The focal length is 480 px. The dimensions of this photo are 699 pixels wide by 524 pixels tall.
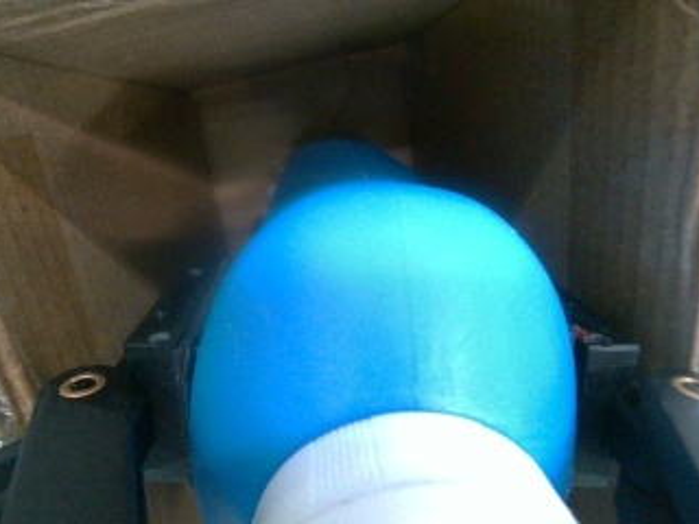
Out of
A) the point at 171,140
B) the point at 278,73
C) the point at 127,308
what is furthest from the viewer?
the point at 278,73

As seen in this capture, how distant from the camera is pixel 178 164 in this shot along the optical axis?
169 millimetres

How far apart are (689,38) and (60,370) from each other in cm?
10.0

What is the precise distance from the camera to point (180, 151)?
0.569 feet

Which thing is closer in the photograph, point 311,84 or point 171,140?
point 171,140

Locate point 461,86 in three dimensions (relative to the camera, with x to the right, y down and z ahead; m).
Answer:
(0.033, -0.053, 0.145)

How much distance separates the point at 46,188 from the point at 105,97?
0.141ft

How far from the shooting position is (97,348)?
89 millimetres

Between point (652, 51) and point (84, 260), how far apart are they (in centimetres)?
10.6

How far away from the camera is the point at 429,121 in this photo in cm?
18.4

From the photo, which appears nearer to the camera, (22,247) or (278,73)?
(22,247)

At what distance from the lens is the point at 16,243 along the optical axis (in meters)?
0.075

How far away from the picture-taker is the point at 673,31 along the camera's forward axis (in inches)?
2.62

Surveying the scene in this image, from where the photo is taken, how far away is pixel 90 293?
96 mm

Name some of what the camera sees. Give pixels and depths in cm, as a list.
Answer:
- box (66, 219): 9.1 cm

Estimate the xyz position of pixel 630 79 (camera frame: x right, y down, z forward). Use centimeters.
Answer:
(4.3, -2.8, 7.6)

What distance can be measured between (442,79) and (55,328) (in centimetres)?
13.8

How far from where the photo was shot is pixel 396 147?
0.217m
